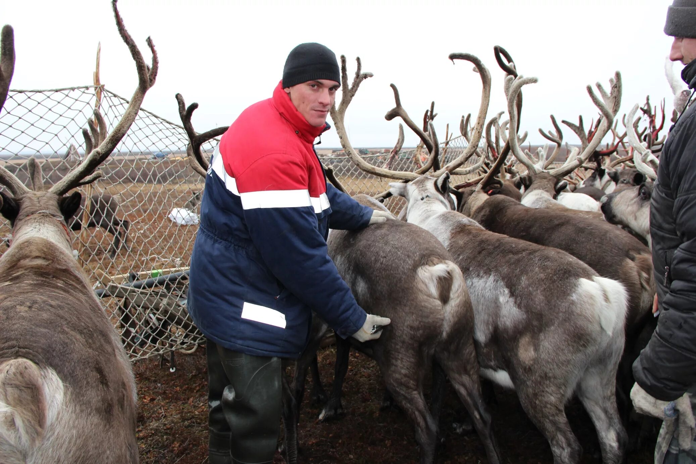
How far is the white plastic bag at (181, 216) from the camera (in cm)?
498.4
